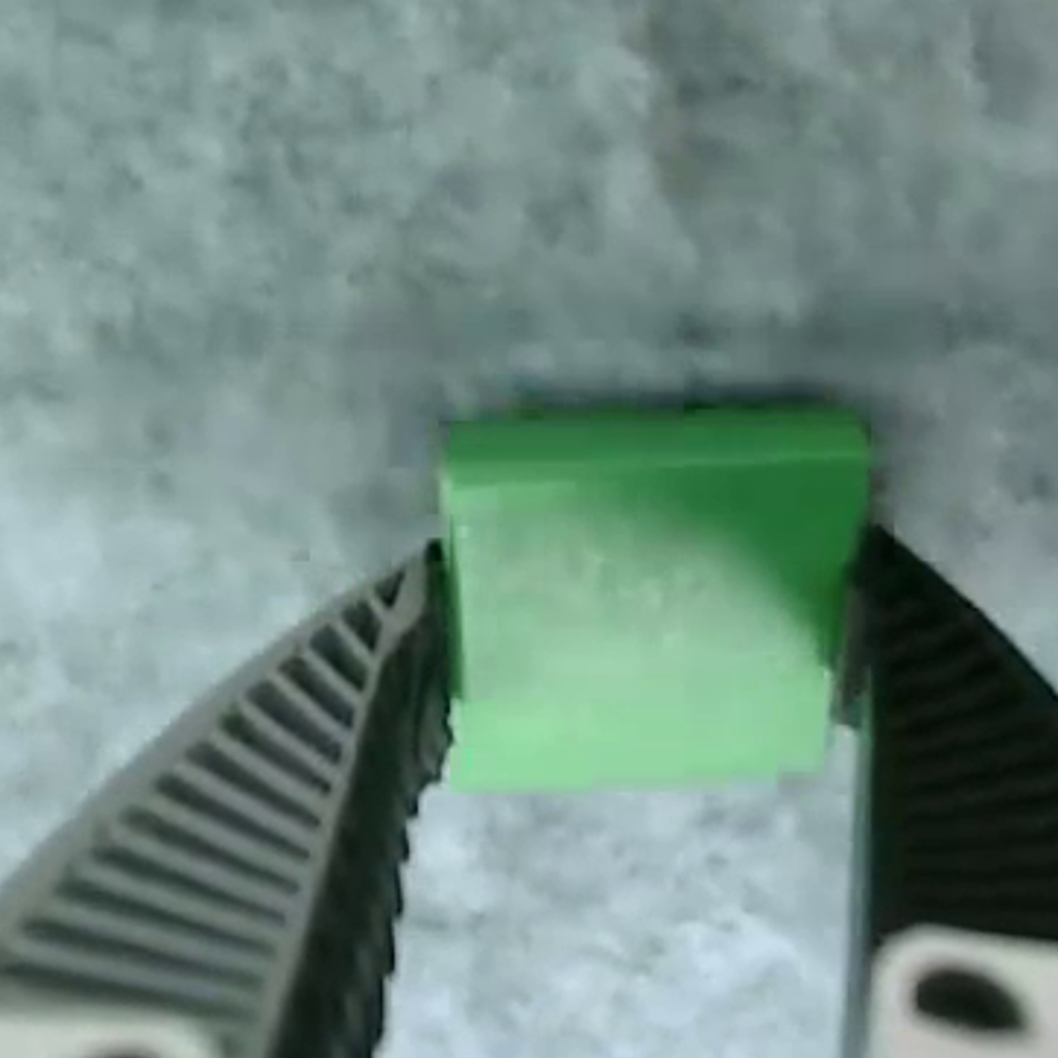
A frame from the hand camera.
I need the width of the green square.
(A) 1.4 in
(B) 2.5 in
(A) 1.4 in
Depth to the green square, please.
(A) 2.3 in
(B) 9.0 in
(C) 4.5 in
(C) 4.5 in
